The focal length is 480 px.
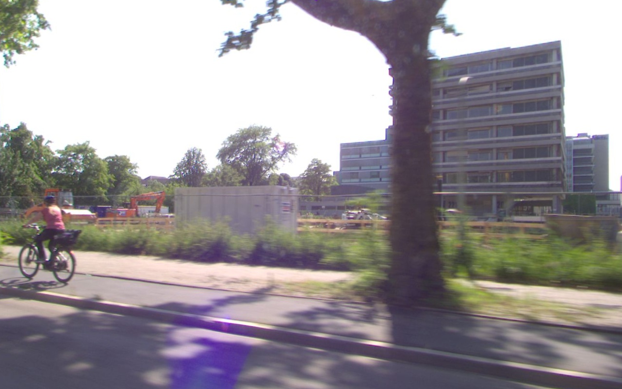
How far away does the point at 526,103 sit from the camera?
273ft

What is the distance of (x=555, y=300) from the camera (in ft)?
27.2

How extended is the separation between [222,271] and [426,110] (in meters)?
5.75

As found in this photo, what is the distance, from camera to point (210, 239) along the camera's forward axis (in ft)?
44.7

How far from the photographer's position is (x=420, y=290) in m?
7.71

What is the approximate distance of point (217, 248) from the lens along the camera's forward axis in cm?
1356

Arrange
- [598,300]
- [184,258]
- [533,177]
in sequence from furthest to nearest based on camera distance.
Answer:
[533,177], [184,258], [598,300]

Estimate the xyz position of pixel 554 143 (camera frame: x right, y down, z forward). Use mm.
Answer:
(37426, -7490, 79778)

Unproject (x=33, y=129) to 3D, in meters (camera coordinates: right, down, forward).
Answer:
(-35.39, -7.94, 56.99)

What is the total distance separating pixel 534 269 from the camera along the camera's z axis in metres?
10.5

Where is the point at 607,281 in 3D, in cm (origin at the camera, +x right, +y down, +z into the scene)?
(556, 160, 983)

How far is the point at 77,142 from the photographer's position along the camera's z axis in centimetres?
6105

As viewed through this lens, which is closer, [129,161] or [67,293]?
[67,293]

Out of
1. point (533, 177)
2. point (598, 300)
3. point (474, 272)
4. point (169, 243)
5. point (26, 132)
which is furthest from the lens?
point (533, 177)

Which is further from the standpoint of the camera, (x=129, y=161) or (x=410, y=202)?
(x=129, y=161)

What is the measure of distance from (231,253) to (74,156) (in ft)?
174

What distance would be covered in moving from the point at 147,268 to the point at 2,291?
10.9 ft

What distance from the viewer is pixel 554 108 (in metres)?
80.5

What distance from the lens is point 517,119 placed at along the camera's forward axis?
82.2 m

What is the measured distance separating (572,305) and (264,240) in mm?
7385

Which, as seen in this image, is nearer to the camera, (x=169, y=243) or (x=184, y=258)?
(x=184, y=258)

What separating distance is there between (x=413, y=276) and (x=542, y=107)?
83470mm

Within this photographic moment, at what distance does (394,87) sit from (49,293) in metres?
7.01
